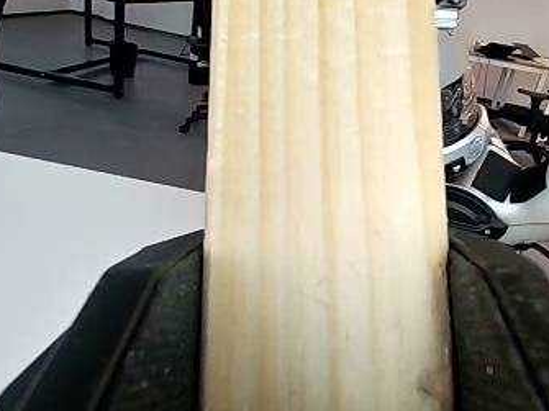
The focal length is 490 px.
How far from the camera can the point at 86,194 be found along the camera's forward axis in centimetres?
66.0

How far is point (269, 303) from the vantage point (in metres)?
0.08

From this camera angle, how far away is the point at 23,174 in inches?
26.81

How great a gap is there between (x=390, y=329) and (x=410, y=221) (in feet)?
0.06

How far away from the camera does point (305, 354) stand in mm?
77

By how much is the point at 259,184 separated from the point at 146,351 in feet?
0.11

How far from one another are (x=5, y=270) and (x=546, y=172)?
0.49m

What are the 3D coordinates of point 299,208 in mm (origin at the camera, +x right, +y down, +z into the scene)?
(4, 1, 83)

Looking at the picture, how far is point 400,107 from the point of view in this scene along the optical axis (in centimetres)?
8.5

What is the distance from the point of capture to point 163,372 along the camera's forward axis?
69mm

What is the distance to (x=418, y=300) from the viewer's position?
0.08m

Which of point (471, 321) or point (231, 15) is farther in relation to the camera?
point (231, 15)

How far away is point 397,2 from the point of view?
89mm

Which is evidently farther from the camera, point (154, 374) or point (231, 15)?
point (231, 15)

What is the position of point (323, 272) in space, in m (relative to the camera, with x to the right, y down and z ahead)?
(0.008, 0.011, 0.080)

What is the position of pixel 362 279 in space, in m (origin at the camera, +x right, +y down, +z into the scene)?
(0.014, 0.012, 0.079)

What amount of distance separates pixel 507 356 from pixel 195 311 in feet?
0.15

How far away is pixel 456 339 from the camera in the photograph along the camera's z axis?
76 millimetres

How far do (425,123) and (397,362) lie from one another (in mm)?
40

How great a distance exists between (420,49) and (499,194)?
313 mm
